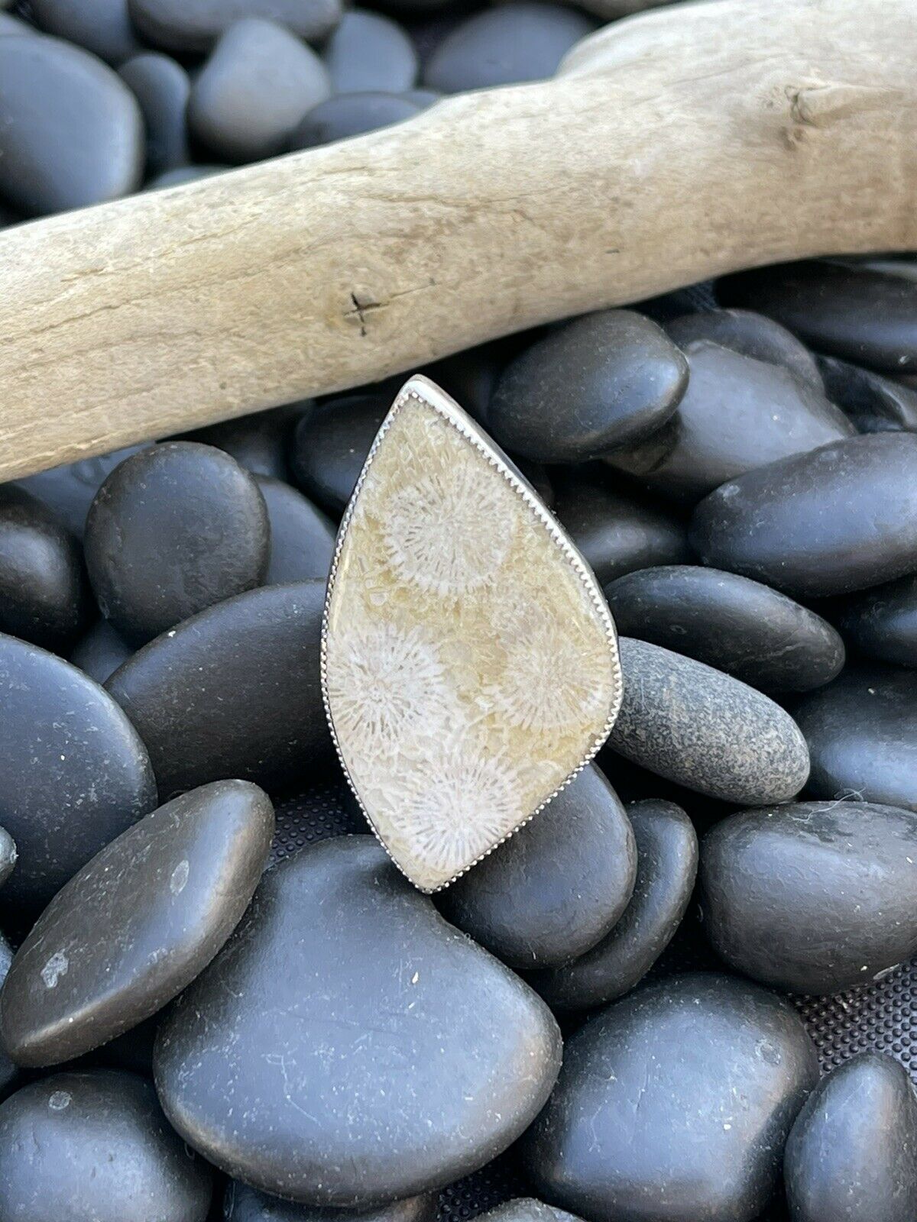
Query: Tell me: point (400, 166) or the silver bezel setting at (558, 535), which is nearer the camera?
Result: Of point (400, 166) and the silver bezel setting at (558, 535), the camera is closer to the silver bezel setting at (558, 535).
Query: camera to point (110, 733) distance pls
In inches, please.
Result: The distance between the lens and point (110, 733) is 6.4 in.
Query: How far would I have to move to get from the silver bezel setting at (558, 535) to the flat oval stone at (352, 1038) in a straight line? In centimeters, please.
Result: The actual distance between the silver bezel setting at (558, 535) and the flat oval stone at (352, 1038) is close to 4.3 cm.
